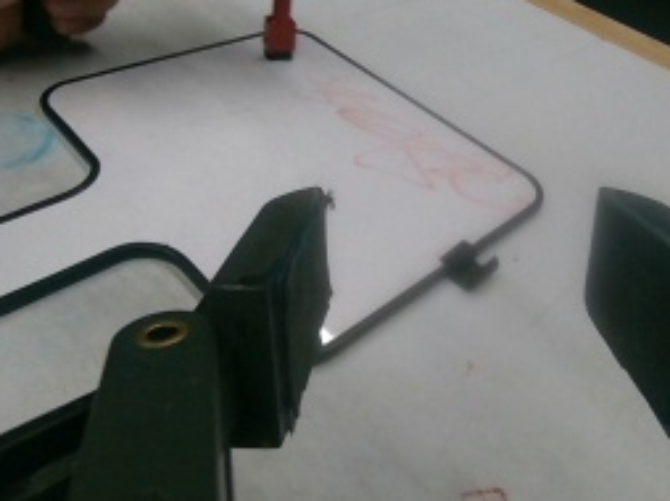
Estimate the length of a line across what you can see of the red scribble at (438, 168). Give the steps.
Actual size ≈ 10.3 cm
Edges: (341, 117), (516, 209)
Size in the image = √((516 − 341)² + (209 − 117)²) = 198 px
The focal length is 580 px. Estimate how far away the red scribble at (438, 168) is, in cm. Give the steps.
Depth = focal length × actual size ÷ size in the image = 580 × 10.3 ÷ 198 = 30.2 cm
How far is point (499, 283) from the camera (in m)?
0.235
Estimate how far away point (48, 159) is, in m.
0.246
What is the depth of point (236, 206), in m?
0.238
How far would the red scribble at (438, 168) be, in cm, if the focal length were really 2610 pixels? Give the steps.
Depth = focal length × actual size ÷ size in the image = 2610 × 10.3 ÷ 198 = 135.8 cm
